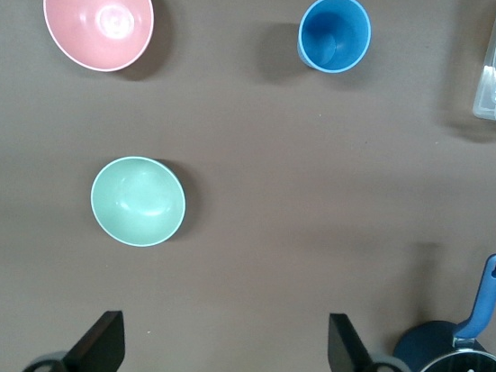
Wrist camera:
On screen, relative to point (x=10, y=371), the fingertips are higher.
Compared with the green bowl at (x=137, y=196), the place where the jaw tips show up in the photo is lower.
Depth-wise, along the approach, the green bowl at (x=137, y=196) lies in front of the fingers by 39 cm.
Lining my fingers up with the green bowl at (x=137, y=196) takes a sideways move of 17 cm left.
